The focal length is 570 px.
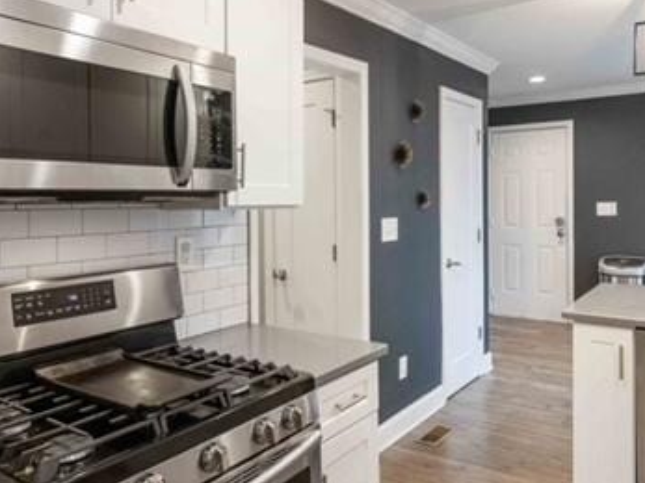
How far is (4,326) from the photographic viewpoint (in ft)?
4.91

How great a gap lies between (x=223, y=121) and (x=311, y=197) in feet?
5.31

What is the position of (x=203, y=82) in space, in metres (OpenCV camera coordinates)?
(-0.34, -0.46, 1.61)

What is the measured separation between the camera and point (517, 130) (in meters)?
6.32

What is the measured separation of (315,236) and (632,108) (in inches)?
160

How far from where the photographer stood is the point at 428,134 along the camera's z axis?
3.74 metres

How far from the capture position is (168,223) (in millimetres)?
1995

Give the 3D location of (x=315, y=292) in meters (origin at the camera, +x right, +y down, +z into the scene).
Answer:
(-0.04, 0.29, 3.29)

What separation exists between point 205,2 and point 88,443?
123 cm

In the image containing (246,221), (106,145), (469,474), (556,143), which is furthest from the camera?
(556,143)

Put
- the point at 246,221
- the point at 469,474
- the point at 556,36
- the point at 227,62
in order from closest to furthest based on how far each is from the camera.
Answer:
the point at 227,62 → the point at 246,221 → the point at 469,474 → the point at 556,36

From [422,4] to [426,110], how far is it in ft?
2.48

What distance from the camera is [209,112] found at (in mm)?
1634

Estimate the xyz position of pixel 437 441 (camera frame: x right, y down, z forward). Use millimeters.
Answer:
(672, 1156, 3402)

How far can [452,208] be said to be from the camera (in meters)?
4.08

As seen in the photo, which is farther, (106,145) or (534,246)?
(534,246)

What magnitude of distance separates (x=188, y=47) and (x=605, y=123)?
17.5 feet

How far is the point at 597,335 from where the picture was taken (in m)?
2.43

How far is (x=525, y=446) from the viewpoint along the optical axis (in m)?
3.32

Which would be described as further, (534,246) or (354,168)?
(534,246)

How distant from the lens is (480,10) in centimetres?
322

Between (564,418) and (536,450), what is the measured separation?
55 cm

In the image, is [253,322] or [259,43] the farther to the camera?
[253,322]
